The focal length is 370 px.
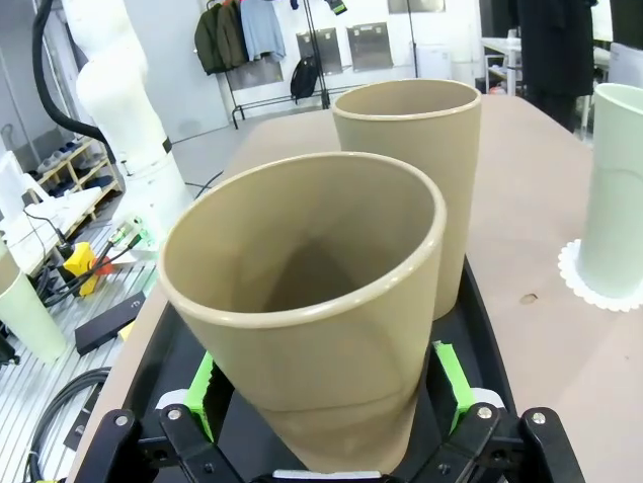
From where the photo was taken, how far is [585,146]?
45.2 centimetres

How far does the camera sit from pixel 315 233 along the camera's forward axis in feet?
0.463

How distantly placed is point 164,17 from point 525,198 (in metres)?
4.228

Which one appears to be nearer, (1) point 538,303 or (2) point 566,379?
(2) point 566,379

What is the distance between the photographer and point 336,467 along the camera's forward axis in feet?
0.433

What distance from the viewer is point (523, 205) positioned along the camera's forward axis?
0.362 metres

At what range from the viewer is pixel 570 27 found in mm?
1306

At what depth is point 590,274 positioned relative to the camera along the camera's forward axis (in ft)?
0.807

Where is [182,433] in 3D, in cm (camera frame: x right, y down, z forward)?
(-3.8, 5.2, 8.4)

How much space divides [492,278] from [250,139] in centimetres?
55.1

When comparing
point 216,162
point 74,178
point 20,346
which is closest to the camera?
point 20,346

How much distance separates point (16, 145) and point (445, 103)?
347.0 cm

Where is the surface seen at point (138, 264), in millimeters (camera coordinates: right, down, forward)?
(-360, 44, 659)

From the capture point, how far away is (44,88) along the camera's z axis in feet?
1.611

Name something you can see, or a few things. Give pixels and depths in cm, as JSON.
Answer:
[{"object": "lacy white coaster", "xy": [593, 296], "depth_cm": 24.2}]

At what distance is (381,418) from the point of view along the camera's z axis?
0.108 metres

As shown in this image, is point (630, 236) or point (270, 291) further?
point (630, 236)

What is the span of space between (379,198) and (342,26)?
12.917ft
